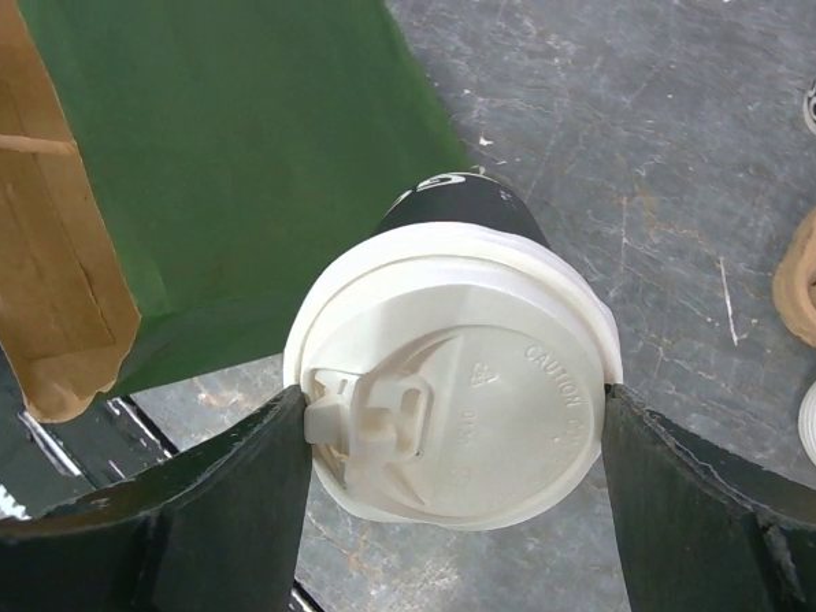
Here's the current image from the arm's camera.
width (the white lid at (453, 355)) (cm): 7.6
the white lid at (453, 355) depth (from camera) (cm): 13.3
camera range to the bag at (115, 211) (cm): 19.5
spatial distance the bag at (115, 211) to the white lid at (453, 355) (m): 0.137
